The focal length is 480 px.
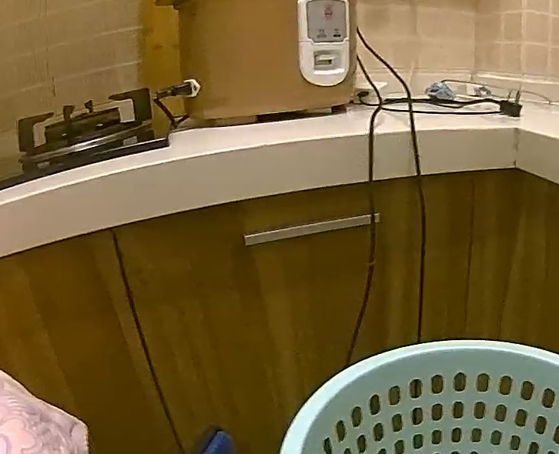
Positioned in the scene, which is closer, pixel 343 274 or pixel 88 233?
pixel 88 233

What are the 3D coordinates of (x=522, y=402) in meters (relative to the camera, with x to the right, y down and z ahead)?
(0.208, 0.151, 0.351)

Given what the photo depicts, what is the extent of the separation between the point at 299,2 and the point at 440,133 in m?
0.251

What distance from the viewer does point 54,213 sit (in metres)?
0.415

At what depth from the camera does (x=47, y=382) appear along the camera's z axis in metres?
0.475

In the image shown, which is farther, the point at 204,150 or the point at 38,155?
the point at 38,155

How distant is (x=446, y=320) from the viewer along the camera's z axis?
56.5cm

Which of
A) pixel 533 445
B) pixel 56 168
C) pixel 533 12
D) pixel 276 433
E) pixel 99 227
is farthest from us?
pixel 533 12

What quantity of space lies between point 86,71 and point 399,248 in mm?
763

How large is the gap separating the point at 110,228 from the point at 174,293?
9.6 cm

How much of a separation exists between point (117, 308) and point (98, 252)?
6.4cm

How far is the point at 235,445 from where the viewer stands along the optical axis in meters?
0.557

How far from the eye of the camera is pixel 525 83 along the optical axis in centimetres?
89.6

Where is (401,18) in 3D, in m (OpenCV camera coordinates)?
(0.249, -0.491, 1.002)

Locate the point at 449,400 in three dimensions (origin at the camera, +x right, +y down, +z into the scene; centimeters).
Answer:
(14.8, 15.3, 38.0)

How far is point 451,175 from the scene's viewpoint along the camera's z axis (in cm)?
50.1

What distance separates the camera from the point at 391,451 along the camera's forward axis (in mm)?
387

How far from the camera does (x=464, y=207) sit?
1.707 ft

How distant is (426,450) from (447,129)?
328mm

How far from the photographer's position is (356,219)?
0.489 meters

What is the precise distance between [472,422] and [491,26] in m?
0.934

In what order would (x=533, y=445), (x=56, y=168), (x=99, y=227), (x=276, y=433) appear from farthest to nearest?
(x=276, y=433)
(x=56, y=168)
(x=99, y=227)
(x=533, y=445)

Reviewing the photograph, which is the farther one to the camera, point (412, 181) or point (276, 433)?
point (276, 433)
